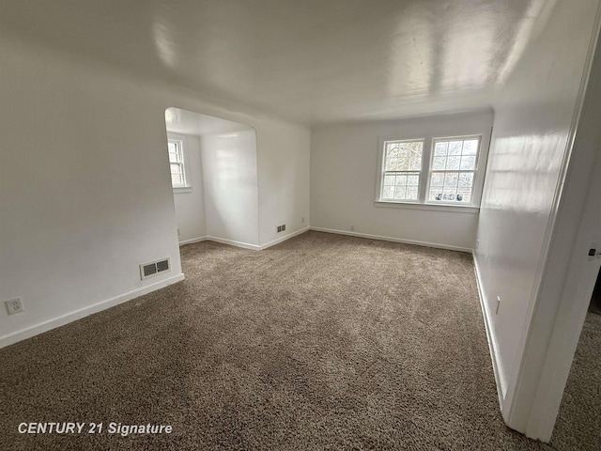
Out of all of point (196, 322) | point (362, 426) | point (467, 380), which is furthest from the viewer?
point (196, 322)

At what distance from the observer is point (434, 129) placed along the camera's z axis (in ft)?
13.7

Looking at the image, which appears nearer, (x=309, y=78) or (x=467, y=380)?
(x=467, y=380)

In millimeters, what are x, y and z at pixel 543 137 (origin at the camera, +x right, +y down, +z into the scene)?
(1367, -494, 1350)

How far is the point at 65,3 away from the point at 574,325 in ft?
10.3

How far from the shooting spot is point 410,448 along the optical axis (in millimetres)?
1189

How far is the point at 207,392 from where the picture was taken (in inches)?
58.9

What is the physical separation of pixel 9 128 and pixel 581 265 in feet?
11.8

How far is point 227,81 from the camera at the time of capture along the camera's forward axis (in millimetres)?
2545

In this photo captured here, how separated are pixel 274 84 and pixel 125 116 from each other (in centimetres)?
155

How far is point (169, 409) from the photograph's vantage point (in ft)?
4.55

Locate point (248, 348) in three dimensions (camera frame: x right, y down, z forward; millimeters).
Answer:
(-409, 963, 1883)

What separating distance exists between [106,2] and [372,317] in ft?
9.74

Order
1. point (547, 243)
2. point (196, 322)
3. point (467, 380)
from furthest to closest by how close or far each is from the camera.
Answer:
point (196, 322) > point (467, 380) > point (547, 243)

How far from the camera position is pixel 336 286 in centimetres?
292

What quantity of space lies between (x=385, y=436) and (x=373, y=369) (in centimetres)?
44

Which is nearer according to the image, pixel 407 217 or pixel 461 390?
pixel 461 390

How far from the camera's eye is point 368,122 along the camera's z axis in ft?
15.1

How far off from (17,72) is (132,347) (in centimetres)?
225

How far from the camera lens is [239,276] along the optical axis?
126 inches

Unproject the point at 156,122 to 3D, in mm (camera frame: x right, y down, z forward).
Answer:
(-1574, -1123, 2617)

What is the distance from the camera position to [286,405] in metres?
1.41
